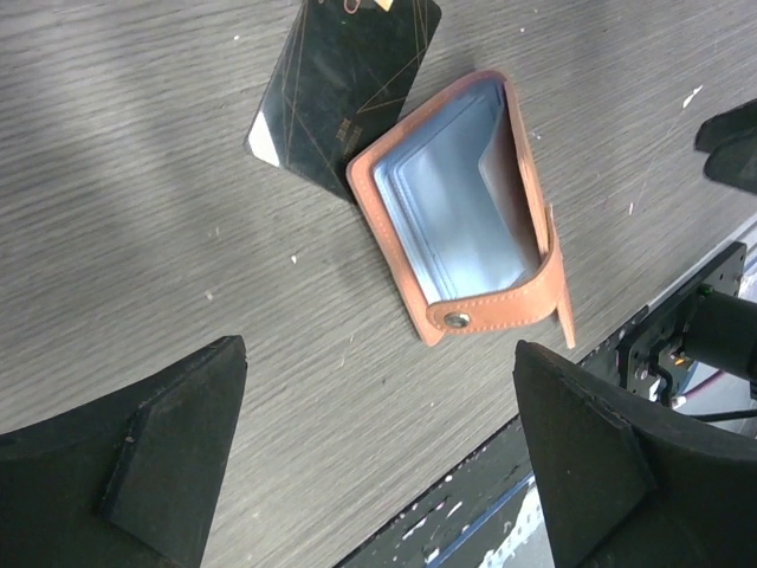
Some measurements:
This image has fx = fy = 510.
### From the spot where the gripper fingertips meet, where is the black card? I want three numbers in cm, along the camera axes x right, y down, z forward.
(-0.8, -10.6, 3.7)

